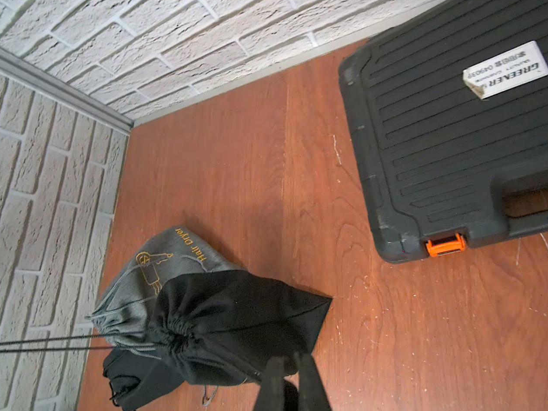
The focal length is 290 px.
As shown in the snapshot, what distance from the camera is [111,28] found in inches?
22.18

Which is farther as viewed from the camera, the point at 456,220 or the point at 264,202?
the point at 264,202

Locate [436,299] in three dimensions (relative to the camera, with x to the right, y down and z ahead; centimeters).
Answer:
(19.7, 10.6, 33.9)

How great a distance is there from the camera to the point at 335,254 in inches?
16.61

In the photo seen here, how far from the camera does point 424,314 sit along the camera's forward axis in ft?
1.124

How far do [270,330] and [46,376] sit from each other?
0.663 m

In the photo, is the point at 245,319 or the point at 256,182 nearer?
the point at 245,319

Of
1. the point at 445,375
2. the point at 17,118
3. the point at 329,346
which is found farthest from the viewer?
the point at 17,118

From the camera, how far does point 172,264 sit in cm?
50.3

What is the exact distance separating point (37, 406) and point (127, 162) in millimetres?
552

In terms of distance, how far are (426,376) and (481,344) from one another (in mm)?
70

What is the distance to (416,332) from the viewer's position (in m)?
0.344

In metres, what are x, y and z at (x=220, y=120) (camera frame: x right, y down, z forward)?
(-0.110, -0.167, 0.631)

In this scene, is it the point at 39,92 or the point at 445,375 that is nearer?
the point at 445,375

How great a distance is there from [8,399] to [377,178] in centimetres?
84.8

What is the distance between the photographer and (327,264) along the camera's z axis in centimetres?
42.6

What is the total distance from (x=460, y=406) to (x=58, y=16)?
824mm

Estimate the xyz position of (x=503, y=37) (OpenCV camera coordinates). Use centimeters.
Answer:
(23.8, -16.2, 28.7)

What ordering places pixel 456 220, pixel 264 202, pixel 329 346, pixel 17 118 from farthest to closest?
pixel 17 118
pixel 264 202
pixel 329 346
pixel 456 220

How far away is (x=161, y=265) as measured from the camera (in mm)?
500

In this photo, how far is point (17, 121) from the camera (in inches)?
27.87

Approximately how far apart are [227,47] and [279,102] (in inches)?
5.57

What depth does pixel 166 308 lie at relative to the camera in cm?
32.2
